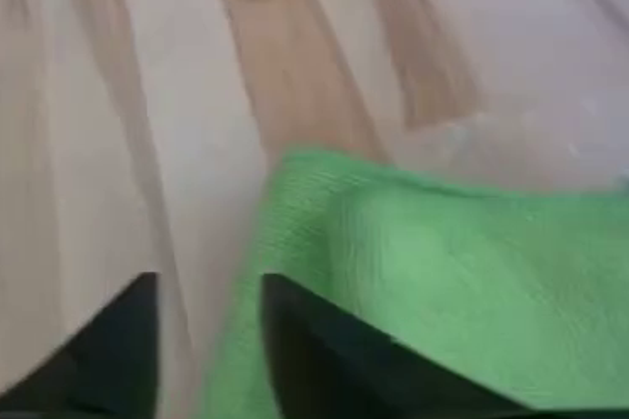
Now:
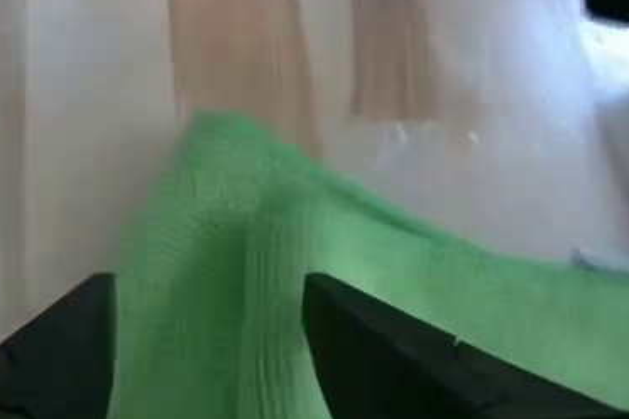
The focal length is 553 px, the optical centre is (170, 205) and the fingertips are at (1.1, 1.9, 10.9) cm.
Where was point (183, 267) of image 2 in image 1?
[288, 265]
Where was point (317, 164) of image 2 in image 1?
[384, 168]
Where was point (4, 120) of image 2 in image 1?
[148, 198]
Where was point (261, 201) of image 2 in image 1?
[334, 205]
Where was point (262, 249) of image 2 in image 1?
[339, 236]
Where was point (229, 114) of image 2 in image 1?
[305, 152]
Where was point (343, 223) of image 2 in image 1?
[405, 203]
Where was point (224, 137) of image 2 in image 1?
[302, 168]
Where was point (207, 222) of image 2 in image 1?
[297, 228]
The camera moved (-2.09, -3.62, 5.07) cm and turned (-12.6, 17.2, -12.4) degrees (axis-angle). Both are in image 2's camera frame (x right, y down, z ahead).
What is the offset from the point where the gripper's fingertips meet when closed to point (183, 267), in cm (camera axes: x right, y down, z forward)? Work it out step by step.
In image 1: (288, 265)
Lens distortion: small
Without the rotation = (288, 265) rotated by (12.6, -17.2, 12.4) degrees = (118, 149)
Shift in y = 149 − 267 = -118 px
Pixels from centre = 149 − 205 = -56 px
Depth = (focal length × move down − pixels from centre × move ahead) / shift = (553 × (-3.62) − (-56) × 5.07) / (-118) = (-2001.86 − (-283.92)) / (-118) = -1717.94 / (-118) = 14.6 cm
Right of the camera = (x − centre x) × depth / focal length = (183 − 170) × 14.6 / 553 = 0.3 cm
Down from the camera = (y − centre y) × depth / focal length = (267 − 205) × 14.6 / 553 = 1.6 cm
Offset = (right, down, depth) − fingertips = (0.3, 1.6, 14.6) − (1.1, 1.9, 10.9) = (-0.8, -0.3, 3.7) cm
Would closing now pinch that exact spot? no
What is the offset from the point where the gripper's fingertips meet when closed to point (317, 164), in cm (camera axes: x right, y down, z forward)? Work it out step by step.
In image 1: (384, 168)
Lens distortion: small
Without the rotation = (384, 168) rotated by (12.6, -17.2, 12.4) degrees = (228, 77)
Shift in x = 228 − 317 = -89 px
Pixels from centre = 228 − 170 = 58 px
Depth = (focal length × move right − pixels from centre × move ahead) / shift = (553 × (-2.09) − 58 × 5.07) / (-89) = (-1155.77 − 294.06) / (-89) = -1449.83 / (-89) = 16.3 cm
Right of the camera = (x − centre x) × depth / focal length = (317 − 170) × 16.3 / 553 = 4.3 cm
Down from the camera = (y − centre y) × depth / focal length = (164 − 205) × 16.3 / 553 = -1.2 cm
Offset = (right, down, depth) − fingertips = (4.3, -1.2, 16.3) − (1.1, 1.9, 10.9) = (3.2, -3.1, 5.4) cm
Would closing now pinch that exact spot? no
